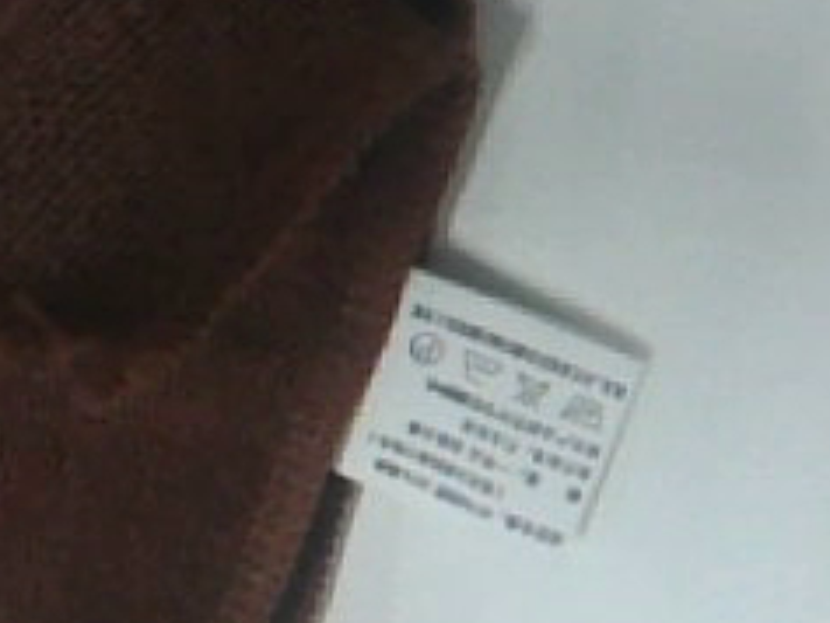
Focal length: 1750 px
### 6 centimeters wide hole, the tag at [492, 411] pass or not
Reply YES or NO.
YES

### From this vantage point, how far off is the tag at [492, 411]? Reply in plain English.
From the viewpoint of this photo, the tag at [492, 411] is 20.0 centimeters away.

